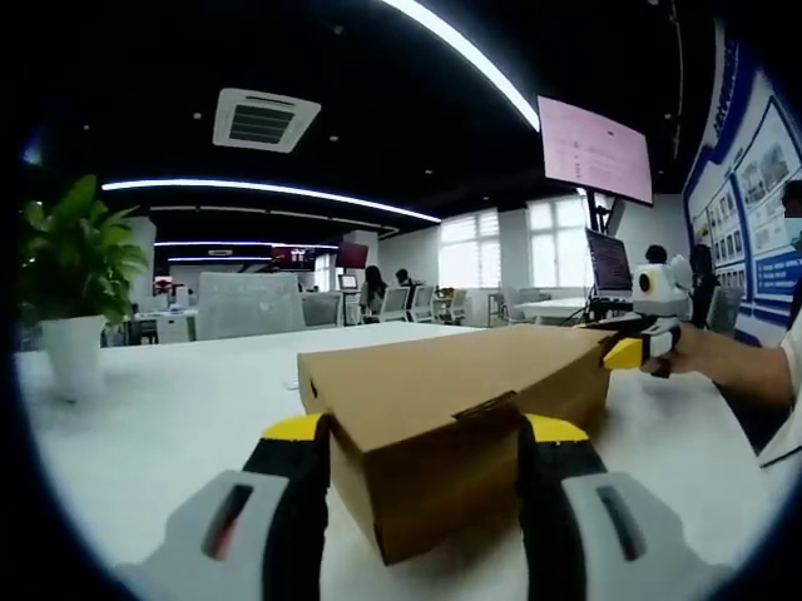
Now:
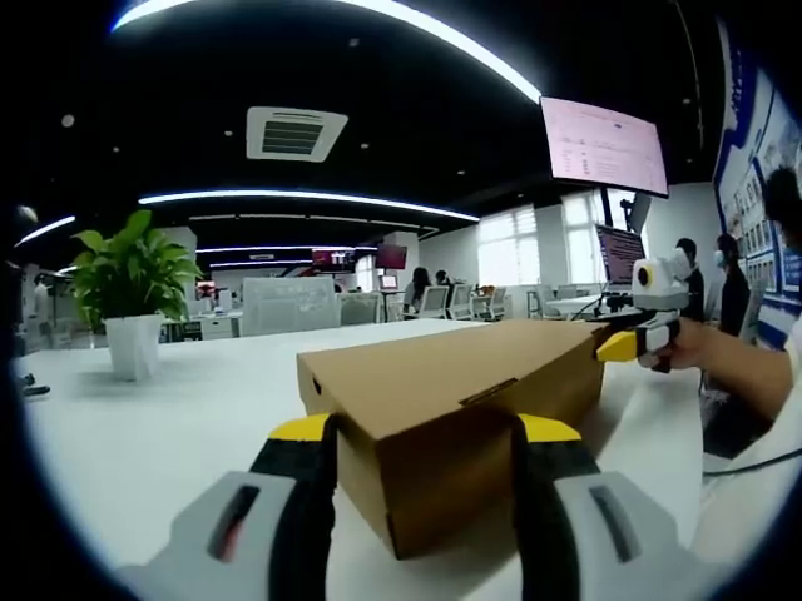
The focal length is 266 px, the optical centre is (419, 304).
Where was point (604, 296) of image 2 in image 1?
[591, 301]
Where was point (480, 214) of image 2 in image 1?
[442, 216]
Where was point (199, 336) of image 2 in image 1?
[155, 335]
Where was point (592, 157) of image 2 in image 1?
[585, 161]
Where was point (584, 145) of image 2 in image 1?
[578, 149]
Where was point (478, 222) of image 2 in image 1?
[439, 223]
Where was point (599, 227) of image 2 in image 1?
[588, 231]
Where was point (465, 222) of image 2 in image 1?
[427, 223]
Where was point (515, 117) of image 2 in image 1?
[494, 119]
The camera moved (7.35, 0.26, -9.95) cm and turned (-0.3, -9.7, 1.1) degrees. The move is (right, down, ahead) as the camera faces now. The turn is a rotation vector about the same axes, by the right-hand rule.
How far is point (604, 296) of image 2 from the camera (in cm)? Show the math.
In image 1: (591, 301)
Lens distortion: too large to triangulate
Depth by eye ≈ 75.9 cm
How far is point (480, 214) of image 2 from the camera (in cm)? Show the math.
In image 1: (442, 216)
Lens distortion: small
Without the rotation = (442, 216) rotated by (0.3, 9.7, -1.1) degrees = (487, 211)
Shift in x = 487 - 480 = 7 px, too small to triangulate
Depth by eye ≈ 570.8 cm
